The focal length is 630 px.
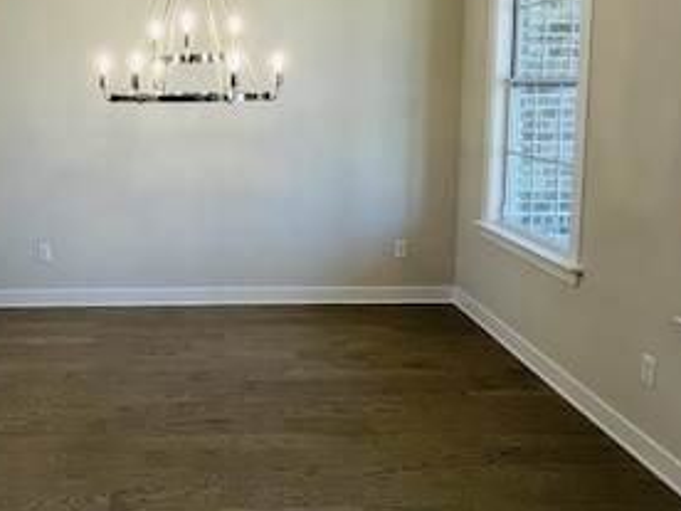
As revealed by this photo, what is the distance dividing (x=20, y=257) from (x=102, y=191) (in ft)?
2.36

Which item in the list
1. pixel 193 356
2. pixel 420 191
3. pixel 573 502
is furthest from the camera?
pixel 420 191

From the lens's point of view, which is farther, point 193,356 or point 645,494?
point 193,356

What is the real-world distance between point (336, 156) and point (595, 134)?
168cm

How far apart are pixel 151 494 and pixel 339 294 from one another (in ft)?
7.62

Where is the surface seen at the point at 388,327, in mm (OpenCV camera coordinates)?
(236, 402, 4161)

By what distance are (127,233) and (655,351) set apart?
2.93 m

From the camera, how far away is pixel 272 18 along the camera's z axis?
392 cm

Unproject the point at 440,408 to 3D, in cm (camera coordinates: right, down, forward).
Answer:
(40, 66, 320)

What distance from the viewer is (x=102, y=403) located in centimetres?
294

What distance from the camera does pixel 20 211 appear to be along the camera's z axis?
12.7 ft

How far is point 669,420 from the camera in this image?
278cm

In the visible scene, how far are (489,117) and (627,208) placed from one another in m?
1.30

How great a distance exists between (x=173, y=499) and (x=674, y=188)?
214 centimetres

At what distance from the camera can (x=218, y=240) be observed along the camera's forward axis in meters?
4.25

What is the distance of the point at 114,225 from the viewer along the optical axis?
4.06 m

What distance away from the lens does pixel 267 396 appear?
316cm

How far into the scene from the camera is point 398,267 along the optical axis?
179 inches

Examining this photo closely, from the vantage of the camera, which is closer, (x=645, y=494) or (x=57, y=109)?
(x=645, y=494)

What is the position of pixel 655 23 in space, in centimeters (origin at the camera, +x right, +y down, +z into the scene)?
(115, -90, 260)

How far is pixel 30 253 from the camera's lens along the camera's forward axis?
3971 millimetres

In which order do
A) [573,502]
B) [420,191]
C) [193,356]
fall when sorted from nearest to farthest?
1. [573,502]
2. [193,356]
3. [420,191]

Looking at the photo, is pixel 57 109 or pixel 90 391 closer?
pixel 90 391
